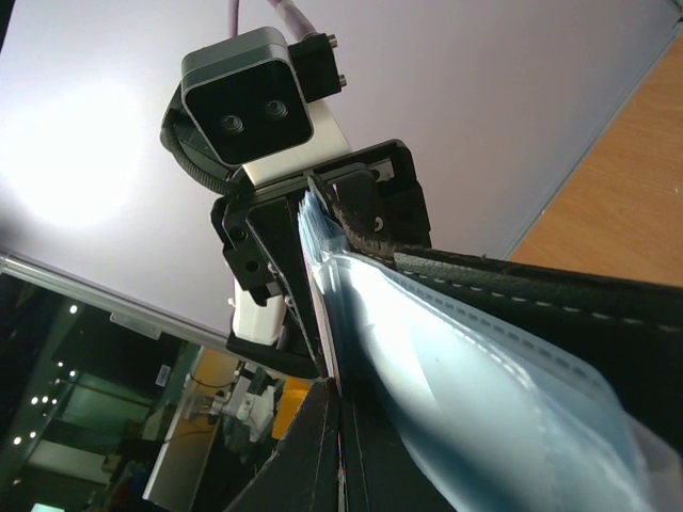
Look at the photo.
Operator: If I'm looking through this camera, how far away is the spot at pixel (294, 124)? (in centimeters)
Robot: 17.5 centimeters
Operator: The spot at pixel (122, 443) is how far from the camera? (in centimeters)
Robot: 379.2 centimeters
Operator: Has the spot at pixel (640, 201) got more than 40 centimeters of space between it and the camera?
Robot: Yes
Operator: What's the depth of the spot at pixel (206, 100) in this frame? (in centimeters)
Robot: 15.6 centimeters
